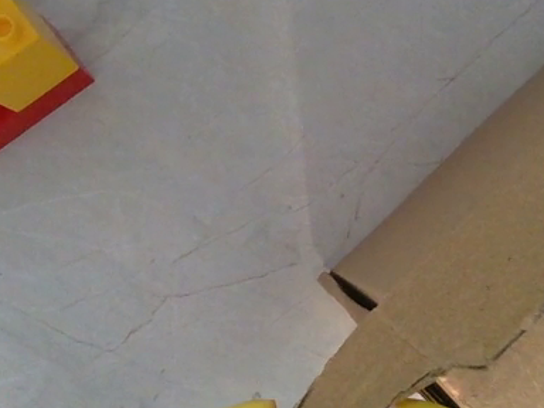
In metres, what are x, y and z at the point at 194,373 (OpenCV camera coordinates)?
(-0.035, 0.077, 0.255)

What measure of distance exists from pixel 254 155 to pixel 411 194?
0.075m

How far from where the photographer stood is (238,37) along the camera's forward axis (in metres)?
0.263

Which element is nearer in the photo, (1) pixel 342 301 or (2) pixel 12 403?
(1) pixel 342 301

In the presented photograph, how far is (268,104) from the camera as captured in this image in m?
0.261

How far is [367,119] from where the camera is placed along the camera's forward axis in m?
0.259

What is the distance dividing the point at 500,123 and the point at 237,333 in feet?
0.490

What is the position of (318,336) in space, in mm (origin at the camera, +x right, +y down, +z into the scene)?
(21, 61, 254)

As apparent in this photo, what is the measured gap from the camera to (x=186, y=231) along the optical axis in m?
0.259

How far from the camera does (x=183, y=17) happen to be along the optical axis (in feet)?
0.867

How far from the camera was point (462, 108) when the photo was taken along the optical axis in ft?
0.844

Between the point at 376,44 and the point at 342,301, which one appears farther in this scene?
the point at 376,44

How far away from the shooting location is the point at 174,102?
0.860ft

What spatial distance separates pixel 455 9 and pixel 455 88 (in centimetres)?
3.8

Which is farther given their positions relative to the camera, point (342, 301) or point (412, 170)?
point (412, 170)

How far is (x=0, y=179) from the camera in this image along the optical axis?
263 mm

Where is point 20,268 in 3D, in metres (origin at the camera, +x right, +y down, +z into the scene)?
(-0.112, 0.029, 0.260)

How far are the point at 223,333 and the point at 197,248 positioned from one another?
0.040 metres

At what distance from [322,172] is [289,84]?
0.044 m

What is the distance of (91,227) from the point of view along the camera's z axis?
0.854 ft

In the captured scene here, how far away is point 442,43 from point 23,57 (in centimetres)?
17.9
